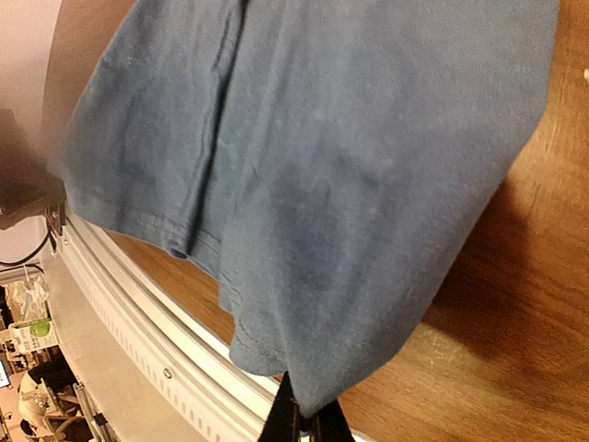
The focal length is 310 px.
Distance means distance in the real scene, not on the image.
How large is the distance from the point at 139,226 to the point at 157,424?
0.26 m

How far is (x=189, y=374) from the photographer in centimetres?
21.0

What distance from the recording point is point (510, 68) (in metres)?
0.08

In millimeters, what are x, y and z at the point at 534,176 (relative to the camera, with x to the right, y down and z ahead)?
(77, -14, 81)

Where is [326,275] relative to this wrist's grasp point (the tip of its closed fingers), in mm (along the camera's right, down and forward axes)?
(8, -33, 23)

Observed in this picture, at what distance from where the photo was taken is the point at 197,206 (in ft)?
0.52

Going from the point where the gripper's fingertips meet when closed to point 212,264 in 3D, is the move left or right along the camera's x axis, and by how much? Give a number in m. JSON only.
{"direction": "left", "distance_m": 0.049}

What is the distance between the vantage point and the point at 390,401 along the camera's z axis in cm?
12.2

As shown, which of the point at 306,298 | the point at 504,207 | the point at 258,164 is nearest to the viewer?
the point at 504,207

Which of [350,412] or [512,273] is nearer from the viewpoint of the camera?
[512,273]

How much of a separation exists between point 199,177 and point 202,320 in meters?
0.10

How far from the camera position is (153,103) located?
0.588ft

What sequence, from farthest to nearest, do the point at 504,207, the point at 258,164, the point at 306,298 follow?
the point at 258,164, the point at 306,298, the point at 504,207

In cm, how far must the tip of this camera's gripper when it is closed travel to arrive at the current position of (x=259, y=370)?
4.8

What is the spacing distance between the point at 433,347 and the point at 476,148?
76 mm

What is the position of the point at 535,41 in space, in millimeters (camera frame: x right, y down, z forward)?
(75, -56, 68)

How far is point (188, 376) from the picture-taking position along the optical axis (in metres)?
0.21

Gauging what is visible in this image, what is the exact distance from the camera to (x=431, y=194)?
97mm

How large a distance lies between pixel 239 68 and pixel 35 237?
0.70m

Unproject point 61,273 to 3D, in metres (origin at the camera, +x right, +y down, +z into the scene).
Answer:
(-0.417, 0.094, 0.432)

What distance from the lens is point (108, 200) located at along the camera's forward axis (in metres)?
0.19

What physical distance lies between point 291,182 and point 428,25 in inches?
3.20

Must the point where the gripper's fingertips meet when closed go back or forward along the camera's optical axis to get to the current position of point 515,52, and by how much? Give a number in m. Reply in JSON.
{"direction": "back", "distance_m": 0.019}

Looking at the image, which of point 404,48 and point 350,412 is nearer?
point 404,48

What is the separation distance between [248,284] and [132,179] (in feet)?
0.38

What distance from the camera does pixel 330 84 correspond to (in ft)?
0.37

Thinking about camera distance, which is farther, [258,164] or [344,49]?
[258,164]
